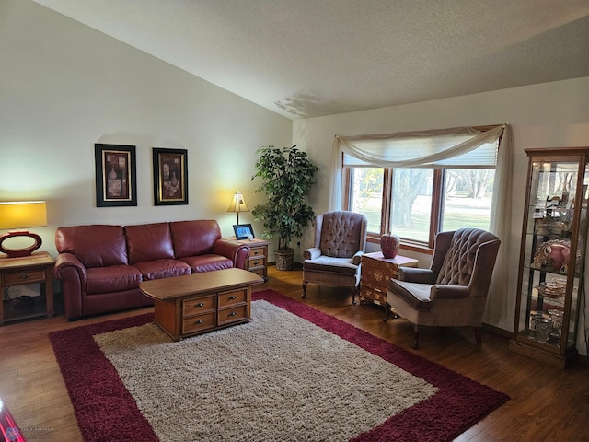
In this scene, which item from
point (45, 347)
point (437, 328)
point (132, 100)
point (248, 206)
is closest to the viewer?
point (45, 347)

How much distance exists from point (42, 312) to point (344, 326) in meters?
3.06

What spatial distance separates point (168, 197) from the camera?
526 centimetres

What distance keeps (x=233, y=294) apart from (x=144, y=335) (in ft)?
2.83

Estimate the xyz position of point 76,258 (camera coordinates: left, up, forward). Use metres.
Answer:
(2.31, -0.40, 4.21)

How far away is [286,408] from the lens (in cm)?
254

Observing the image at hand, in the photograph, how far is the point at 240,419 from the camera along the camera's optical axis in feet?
7.91

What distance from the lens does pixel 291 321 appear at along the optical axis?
3979mm

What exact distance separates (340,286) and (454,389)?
2.14 metres

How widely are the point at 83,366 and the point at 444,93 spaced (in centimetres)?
421

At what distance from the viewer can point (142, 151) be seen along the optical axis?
5.02m

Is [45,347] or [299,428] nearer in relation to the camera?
[299,428]

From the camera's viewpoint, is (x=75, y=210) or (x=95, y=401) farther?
(x=75, y=210)

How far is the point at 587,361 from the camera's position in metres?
3.31

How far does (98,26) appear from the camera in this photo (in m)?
4.48

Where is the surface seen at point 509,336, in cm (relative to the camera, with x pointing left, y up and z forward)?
(-206, -111, 379)

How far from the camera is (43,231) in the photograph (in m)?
4.43

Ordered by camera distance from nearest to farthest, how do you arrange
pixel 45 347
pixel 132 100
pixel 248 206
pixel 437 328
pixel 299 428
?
pixel 299 428 → pixel 45 347 → pixel 437 328 → pixel 132 100 → pixel 248 206

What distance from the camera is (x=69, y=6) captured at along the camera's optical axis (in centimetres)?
414

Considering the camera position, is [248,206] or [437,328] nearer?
[437,328]

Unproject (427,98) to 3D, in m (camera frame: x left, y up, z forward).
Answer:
(-1.50, 1.37, 4.46)

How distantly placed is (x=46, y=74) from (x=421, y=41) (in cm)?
388

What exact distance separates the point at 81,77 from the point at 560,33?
15.3 feet
